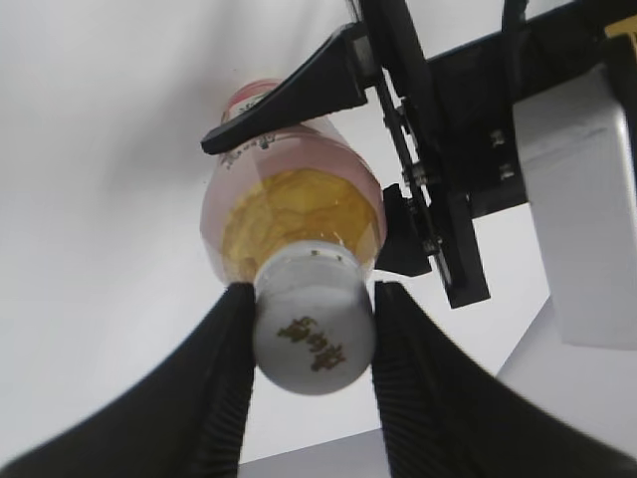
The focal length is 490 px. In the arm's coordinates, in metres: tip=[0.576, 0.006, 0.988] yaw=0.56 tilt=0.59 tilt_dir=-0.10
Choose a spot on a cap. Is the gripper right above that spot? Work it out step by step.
Cap: at (314, 323)
Spot straight below the gripper: (316, 323)
Error right in the picture ≈ -0.004 m
Error up in the picture ≈ 0.012 m
Picture right, in the arm's axes = (cos(yaw), sin(yaw)) = (cos(0.56), sin(0.56)) = (0.847, 0.531)
Picture up, in the arm's axes = (-sin(yaw), cos(yaw)) = (-0.531, 0.847)
Move = error right × picture right + error up × picture up = -0.004 × (0.847, 0.531) + 0.012 × (-0.531, 0.847) = (-0.010, 0.008) m
Goal = tip + move = (0.576, 0.006) + (-0.010, 0.008) = (0.566, 0.014) m
Length of the move = √((-0.010)² + 0.008²) = 0.013 m
Lined up (within 0.02 m)? 0.013 < 0.02, so yes
